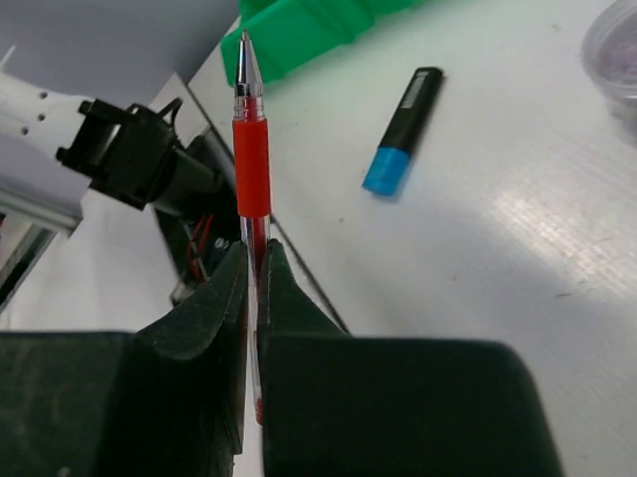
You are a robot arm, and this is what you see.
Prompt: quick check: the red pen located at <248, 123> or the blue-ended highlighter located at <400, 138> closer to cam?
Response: the red pen

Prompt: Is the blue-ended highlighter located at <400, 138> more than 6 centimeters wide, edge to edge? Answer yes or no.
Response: no

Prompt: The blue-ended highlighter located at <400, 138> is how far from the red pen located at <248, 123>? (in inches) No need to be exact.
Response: around 9 inches

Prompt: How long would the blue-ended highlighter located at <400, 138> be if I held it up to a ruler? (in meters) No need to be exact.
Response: around 0.10 meters

